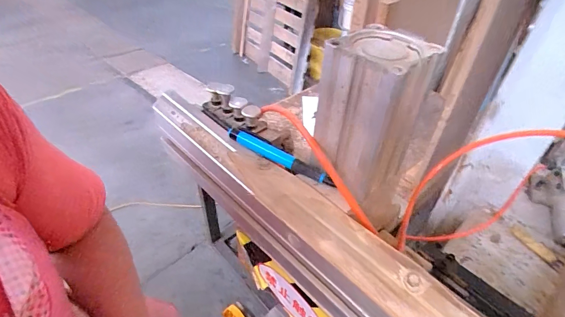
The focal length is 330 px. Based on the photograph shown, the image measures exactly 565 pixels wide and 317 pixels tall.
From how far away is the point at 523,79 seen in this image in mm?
639

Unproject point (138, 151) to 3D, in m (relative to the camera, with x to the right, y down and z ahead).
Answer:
(-0.935, -0.043, 2.152)

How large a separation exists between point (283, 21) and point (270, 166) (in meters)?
0.132

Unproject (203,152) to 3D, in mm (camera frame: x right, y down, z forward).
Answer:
(-82, -6, 342)

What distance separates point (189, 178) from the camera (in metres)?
2.043

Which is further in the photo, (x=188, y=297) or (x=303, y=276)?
(x=188, y=297)

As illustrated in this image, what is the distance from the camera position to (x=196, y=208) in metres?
1.608

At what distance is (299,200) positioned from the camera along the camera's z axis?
28.5 cm

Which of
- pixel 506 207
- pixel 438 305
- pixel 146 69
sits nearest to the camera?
pixel 438 305

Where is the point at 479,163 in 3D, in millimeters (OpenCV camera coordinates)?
(443, 12, 746)

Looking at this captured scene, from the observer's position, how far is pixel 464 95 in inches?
37.35

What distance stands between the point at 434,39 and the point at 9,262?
78.7 centimetres

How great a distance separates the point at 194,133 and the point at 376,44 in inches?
7.95

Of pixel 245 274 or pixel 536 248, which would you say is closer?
pixel 536 248

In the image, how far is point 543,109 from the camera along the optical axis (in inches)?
25.00

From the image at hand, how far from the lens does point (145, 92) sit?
214.4 cm

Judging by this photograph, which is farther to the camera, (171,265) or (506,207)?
(171,265)

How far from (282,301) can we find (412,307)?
0.578 ft

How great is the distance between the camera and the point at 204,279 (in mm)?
1453

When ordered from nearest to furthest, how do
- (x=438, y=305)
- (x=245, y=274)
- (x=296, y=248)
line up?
1. (x=438, y=305)
2. (x=296, y=248)
3. (x=245, y=274)

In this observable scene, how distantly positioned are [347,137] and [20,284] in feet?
0.917

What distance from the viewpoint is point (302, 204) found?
0.928ft

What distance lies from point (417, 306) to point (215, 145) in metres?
0.226
